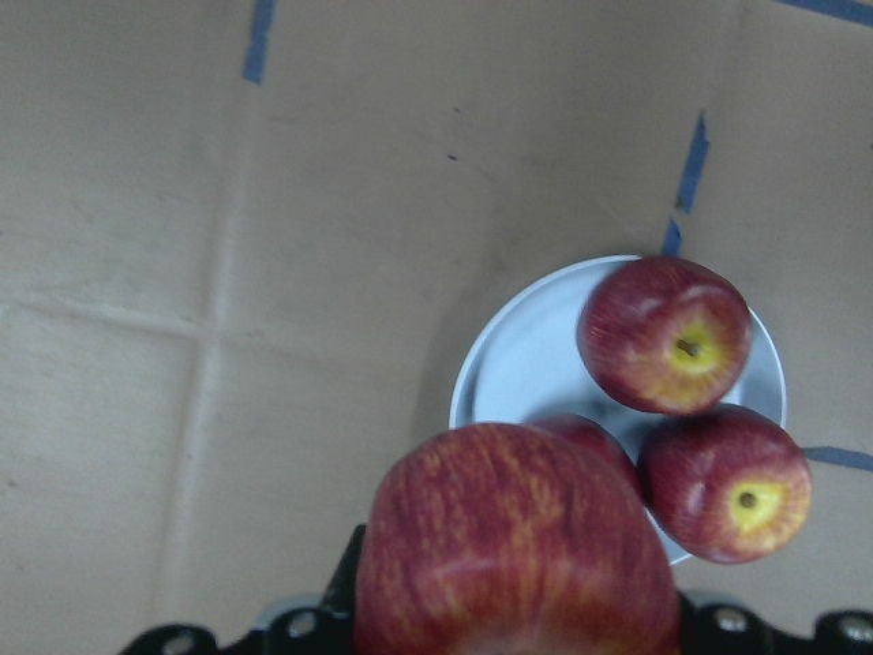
### What gripper opening do I need for the apple at pixel (664, 326), in metres?
About 0.074 m.

